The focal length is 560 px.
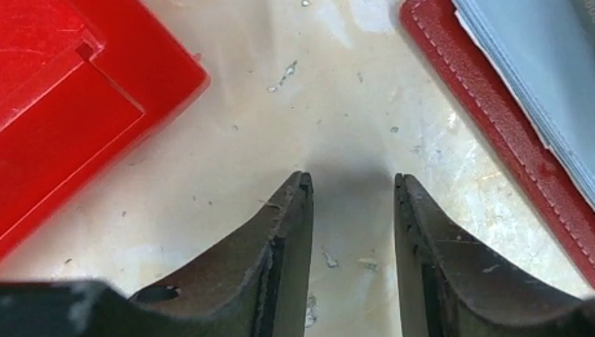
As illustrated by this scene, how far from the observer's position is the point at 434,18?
6.03 inches

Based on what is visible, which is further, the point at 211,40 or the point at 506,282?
the point at 211,40

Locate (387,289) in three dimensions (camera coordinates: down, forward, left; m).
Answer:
(0.034, 0.158, -0.026)

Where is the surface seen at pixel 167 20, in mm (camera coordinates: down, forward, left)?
(-41, 154, 35)

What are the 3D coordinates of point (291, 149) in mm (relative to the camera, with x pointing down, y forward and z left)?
(-6, 156, 1)

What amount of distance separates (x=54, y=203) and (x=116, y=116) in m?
0.023

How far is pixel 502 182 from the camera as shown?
0.158 metres

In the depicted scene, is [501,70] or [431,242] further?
[501,70]

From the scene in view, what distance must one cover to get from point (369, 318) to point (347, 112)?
57 mm

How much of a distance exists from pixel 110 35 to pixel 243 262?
50 millimetres

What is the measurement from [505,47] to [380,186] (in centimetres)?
5.2

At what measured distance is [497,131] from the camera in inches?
6.09

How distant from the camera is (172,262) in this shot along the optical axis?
0.511ft

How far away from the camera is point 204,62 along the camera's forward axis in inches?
6.08

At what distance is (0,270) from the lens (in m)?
0.155

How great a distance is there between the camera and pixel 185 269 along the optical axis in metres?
0.090

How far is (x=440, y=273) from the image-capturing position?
3.27 inches

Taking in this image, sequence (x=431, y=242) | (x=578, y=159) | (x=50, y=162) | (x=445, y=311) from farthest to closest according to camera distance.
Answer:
(x=578, y=159)
(x=50, y=162)
(x=431, y=242)
(x=445, y=311)

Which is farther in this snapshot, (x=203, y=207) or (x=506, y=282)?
(x=203, y=207)

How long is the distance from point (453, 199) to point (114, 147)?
9.1 centimetres

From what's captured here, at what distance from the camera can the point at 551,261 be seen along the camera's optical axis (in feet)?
0.520

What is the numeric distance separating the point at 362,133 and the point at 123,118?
0.215 ft

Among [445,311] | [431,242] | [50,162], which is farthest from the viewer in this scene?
[50,162]
